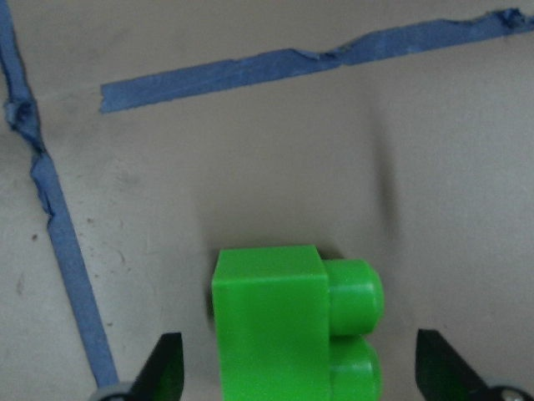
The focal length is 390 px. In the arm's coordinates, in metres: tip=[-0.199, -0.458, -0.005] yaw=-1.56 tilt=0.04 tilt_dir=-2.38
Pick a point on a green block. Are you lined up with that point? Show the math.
Green block: at (284, 327)
Spot straight below the gripper: (297, 340)
Error right in the picture ≈ -0.007 m
Error up in the picture ≈ 0.021 m
Picture right, in the arm's axes = (cos(yaw), sin(yaw)) = (cos(-1.56), sin(-1.56)) = (0.011, -1.000)
Picture up, in the arm's axes = (-sin(yaw), cos(yaw)) = (1.000, 0.011)
Move = error right × picture right + error up × picture up = -0.007 × (0.011, -1.000) + 0.021 × (1.000, 0.011) = (0.021, 0.007) m
Target = tip + move = (-0.199, -0.458) + (0.021, 0.007) = (-0.178, -0.451) m
Distance to move = √(0.021² + 0.007²) = 0.022 m
Lined up (within 0.02 m)? 0.022 ≥ 0.02, so no
